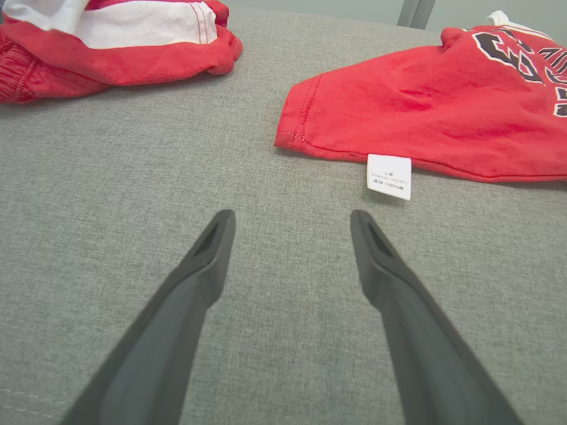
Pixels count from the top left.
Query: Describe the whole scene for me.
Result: Two dark gripper fingers reach over a grey fabric-like surface. Near the far edge lie red and white clothes, one at the upper left and one at the upper right. The right one has dark lettering with white outlines and a small white tag sticking out from its edge.
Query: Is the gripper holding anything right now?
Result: No, the gripper is open and there is nothing between its fingers.
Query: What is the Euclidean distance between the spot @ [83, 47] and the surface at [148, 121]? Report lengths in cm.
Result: Around 6.6 cm.
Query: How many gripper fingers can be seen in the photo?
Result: Two fingers
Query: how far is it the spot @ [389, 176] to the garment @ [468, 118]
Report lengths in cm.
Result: Around 8.8 cm.
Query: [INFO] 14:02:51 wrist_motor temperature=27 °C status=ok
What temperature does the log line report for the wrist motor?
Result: The log line reports a wrist motor temperature of 27 °C.
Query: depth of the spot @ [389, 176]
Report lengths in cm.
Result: Around 17.0 cm.
